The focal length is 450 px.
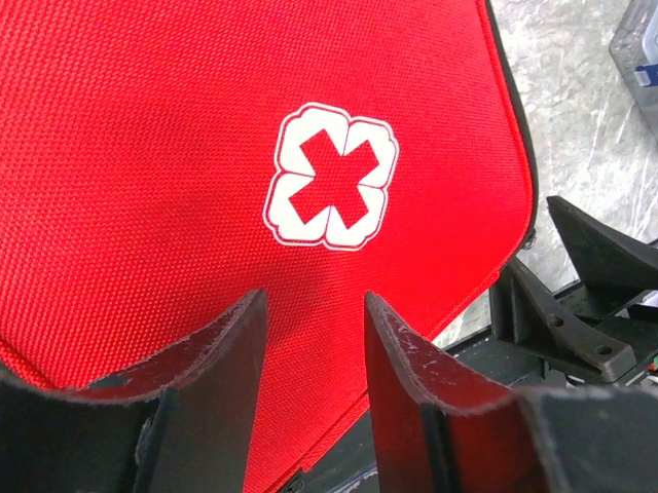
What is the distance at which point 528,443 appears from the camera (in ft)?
0.104

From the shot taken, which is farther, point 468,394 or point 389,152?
point 389,152

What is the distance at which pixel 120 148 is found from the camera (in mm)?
136

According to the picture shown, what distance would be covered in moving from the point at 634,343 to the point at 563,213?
4.28 inches

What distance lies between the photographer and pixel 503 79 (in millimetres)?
229

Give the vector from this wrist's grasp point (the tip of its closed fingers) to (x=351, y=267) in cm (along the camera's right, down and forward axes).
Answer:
(1.4, -0.9, 3.8)

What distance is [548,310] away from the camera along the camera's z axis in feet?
0.919

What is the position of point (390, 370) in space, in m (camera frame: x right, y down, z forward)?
(0.012, 0.024, 0.086)

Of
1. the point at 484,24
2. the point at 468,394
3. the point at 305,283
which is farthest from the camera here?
the point at 484,24

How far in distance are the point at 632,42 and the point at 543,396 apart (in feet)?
1.718

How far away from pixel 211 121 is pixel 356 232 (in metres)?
0.072

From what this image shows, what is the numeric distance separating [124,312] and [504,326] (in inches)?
10.58

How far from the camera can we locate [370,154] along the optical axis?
18.2cm

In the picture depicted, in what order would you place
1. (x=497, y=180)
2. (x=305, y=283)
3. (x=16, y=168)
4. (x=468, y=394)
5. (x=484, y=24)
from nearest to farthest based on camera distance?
(x=468, y=394)
(x=16, y=168)
(x=305, y=283)
(x=484, y=24)
(x=497, y=180)

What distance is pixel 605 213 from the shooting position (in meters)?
0.490

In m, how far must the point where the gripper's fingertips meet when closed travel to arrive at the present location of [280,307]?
0.028

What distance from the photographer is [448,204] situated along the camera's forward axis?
0.706ft

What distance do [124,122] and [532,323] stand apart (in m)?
0.278

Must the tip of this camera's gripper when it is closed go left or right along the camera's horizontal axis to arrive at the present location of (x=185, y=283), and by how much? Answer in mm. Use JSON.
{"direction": "left", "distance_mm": 44}

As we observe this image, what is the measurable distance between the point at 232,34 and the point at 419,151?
0.092 m

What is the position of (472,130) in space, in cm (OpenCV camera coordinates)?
(7.0, -5.7, 21.6)

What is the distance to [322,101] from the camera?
16.8cm

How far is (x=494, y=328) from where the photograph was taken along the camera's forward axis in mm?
333

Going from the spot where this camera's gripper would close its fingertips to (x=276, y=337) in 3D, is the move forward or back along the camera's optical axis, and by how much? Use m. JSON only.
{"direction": "forward", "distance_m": 0.025}

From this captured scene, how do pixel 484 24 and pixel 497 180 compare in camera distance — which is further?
pixel 497 180

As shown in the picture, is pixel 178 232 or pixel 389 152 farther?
pixel 389 152

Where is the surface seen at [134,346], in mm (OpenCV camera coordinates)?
(-65, 34, 148)
